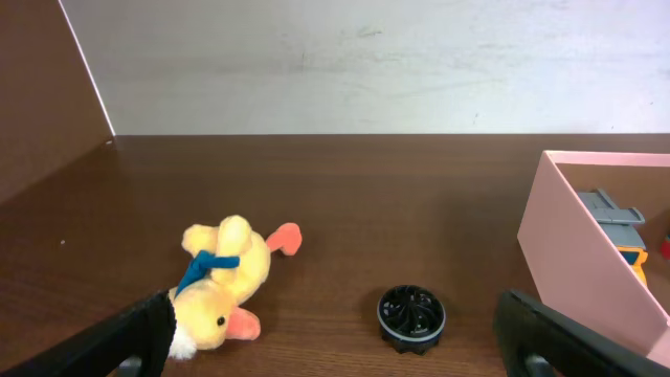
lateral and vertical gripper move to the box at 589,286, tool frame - Right 16.4 cm, then down 8.0 cm.
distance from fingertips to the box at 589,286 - 20.7 cm.
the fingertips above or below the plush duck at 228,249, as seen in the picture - Below.
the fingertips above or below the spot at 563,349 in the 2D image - Above.
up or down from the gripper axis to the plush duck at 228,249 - Down.
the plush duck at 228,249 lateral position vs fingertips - Left 8.6 cm.
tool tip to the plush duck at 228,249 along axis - 15.1 cm.
